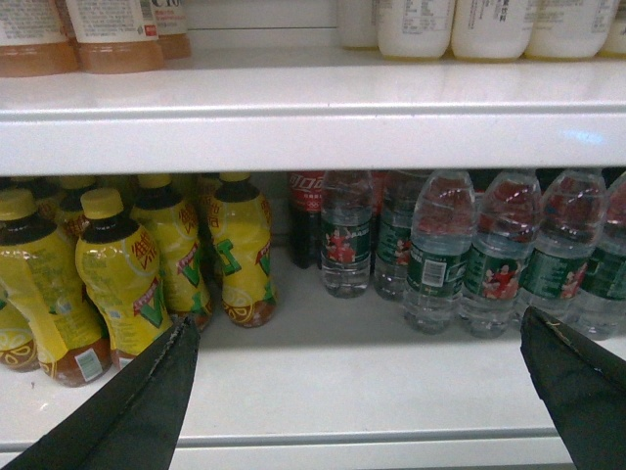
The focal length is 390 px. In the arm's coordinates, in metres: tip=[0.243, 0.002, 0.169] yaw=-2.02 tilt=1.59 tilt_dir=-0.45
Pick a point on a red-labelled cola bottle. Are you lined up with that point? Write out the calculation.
Red-labelled cola bottle: pixel (306, 218)
Where the gripper would land if it went straight down: below the picture
Error right in the picture: about -0.028 m
Error up in the picture: about 0.402 m
Picture right, in the arm's axes = (cos(yaw), sin(yaw)) = (cos(-2.02), sin(-2.02)) = (-0.434, -0.901)
Picture up, in the arm's axes = (-sin(yaw), cos(yaw)) = (0.901, -0.434)
Move = error right * picture right + error up * picture up = -0.028 * (-0.434, -0.901) + 0.402 * (0.901, -0.434) = (0.374, -0.149) m
Goal = tip + move = (0.243, 0.002) + (0.374, -0.149) = (0.617, -0.147) m
Length of the move = sqrt(0.374^2 + (-0.149)^2) = 0.403 m
Lined up (within 0.02 m)? 0.403 >= 0.02, so no
